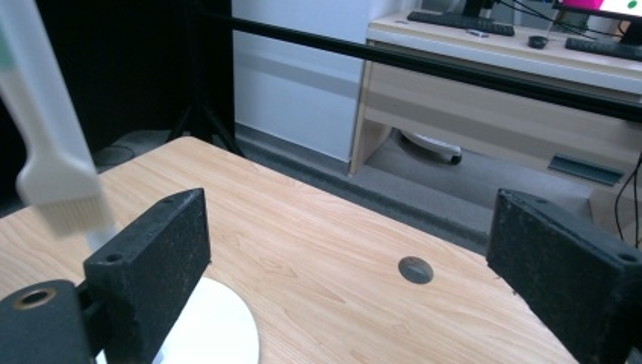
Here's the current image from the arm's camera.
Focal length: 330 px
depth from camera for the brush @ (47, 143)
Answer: Roughly 171 mm.
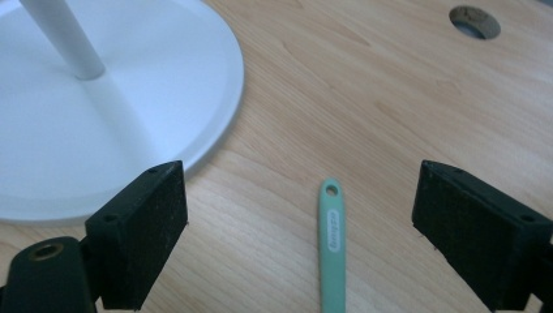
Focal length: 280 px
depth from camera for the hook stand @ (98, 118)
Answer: Roughly 177 mm.
